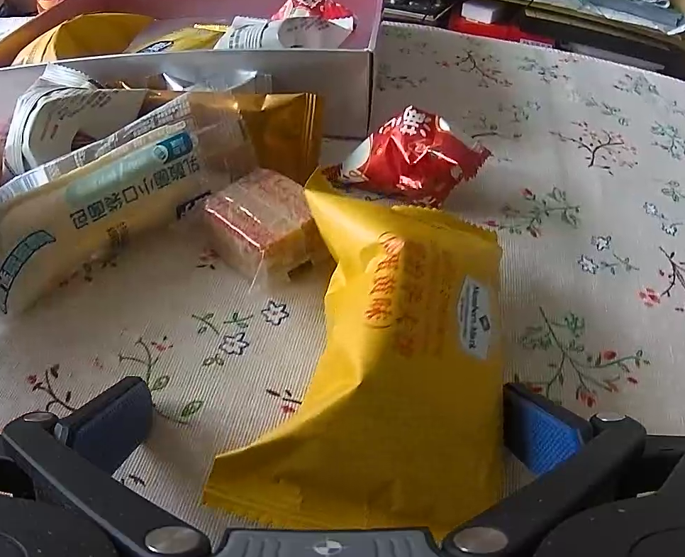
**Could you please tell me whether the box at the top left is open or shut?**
The box is open at the top.

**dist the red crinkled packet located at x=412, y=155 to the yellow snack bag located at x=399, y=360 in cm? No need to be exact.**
11 cm

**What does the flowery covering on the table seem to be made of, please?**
Woven fabric

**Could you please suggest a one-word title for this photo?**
Snacks

